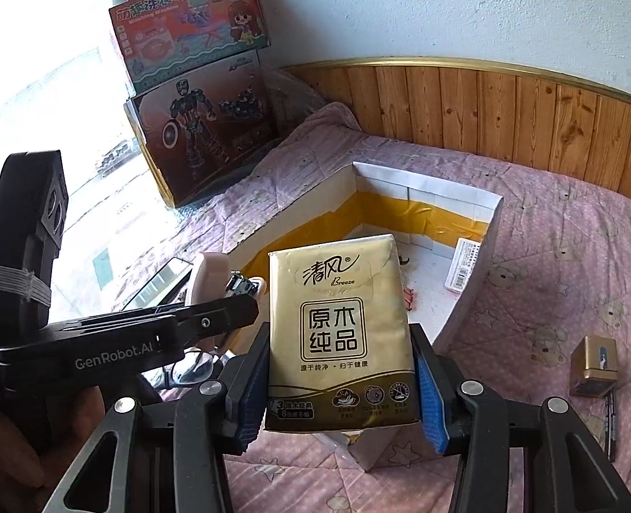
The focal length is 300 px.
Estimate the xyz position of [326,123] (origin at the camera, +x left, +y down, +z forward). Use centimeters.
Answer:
(-2.7, -38.6, 82.2)

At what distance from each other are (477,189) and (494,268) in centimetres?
12.8

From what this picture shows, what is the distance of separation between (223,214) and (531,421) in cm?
66.1

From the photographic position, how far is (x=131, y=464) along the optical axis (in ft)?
0.157

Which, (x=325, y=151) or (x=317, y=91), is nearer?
(x=325, y=151)

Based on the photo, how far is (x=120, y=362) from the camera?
8.7 centimetres

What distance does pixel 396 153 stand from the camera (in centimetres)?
69.6

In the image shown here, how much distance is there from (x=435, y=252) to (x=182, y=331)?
0.378 meters

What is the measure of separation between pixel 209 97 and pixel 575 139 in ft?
3.031

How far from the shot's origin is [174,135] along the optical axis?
2.267 feet

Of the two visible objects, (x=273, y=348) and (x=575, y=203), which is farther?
(x=575, y=203)

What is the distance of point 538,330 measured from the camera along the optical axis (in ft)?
0.925

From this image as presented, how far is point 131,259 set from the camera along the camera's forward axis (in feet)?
2.053

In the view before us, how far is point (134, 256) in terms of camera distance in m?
0.628

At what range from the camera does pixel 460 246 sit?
35.6 cm

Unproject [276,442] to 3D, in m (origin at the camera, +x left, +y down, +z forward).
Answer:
(0.044, 0.192, 0.269)

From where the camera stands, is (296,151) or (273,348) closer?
(273,348)

